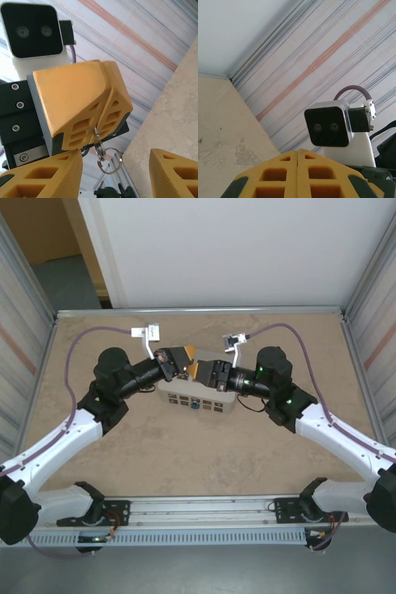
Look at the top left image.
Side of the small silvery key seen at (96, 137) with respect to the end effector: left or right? Left
